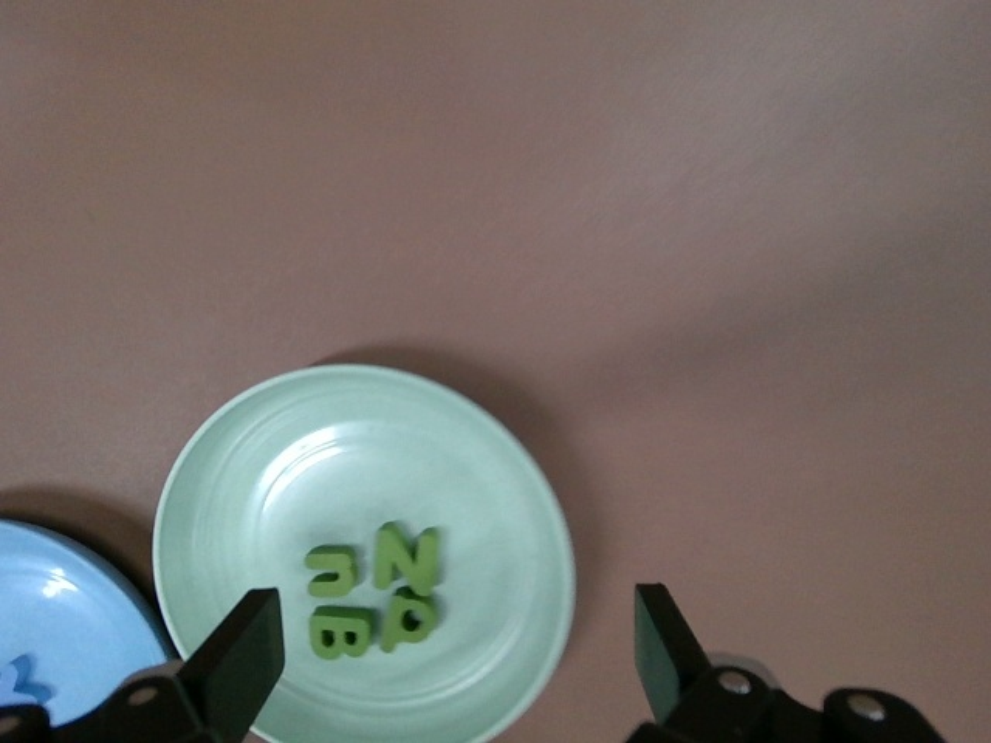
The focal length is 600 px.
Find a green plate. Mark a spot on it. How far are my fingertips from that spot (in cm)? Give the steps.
Where the fingertips would meet: at (459, 592), depth ≈ 16.4 cm
Green plate: at (480, 465), depth ≈ 28.1 cm
Ahead = object depth − fingertip depth = 28.1 − 16.4 = 11.7 cm
Right of the fingertips ≈ 0.2 cm
Down from the fingertips ≈ -1.7 cm
Distance = √(ahead² + right² + down²) = √(11.7² + 0.2² + (-1.7)²) = 11.8 cm
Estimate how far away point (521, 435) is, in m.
0.289
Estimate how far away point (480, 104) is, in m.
0.269
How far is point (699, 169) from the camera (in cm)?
26.4
